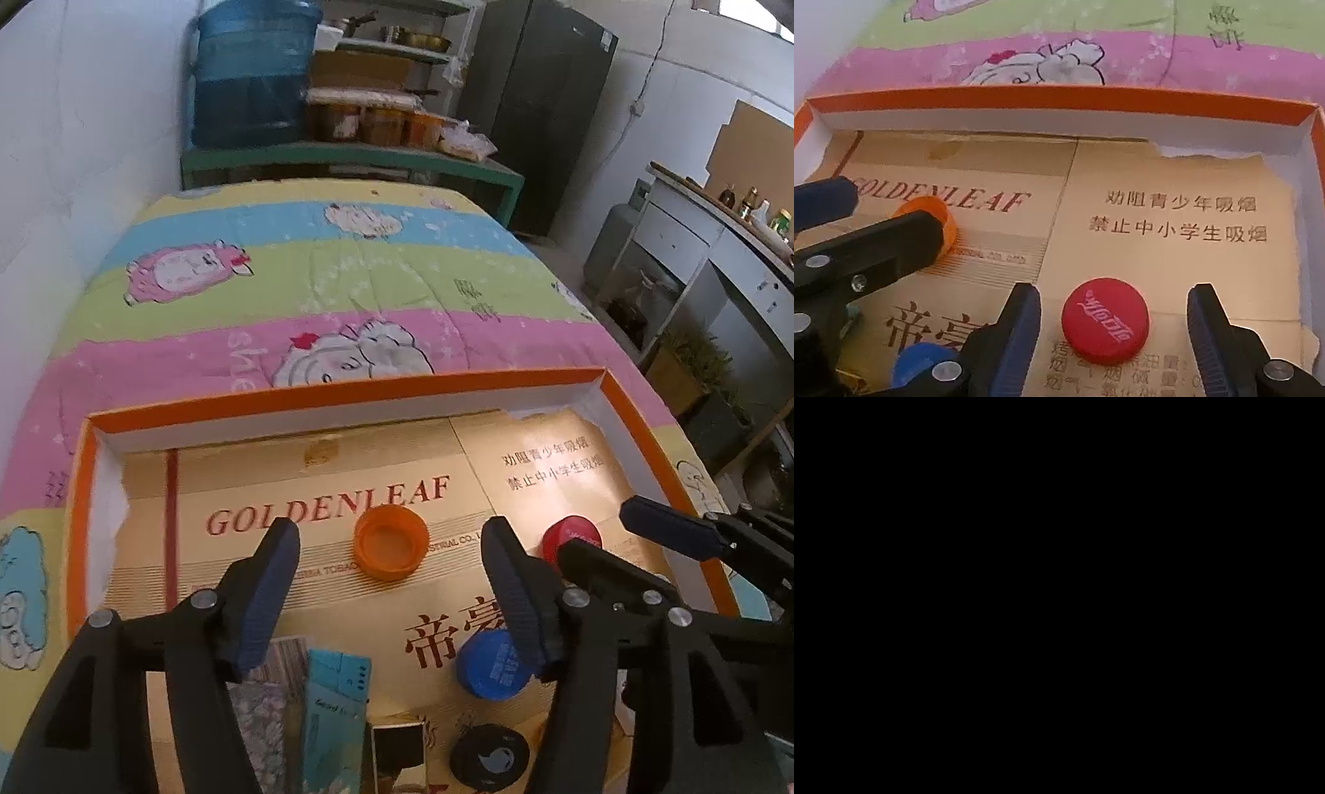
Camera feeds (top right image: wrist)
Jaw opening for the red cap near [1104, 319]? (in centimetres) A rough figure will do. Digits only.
3
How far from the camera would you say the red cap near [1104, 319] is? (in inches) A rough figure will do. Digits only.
5
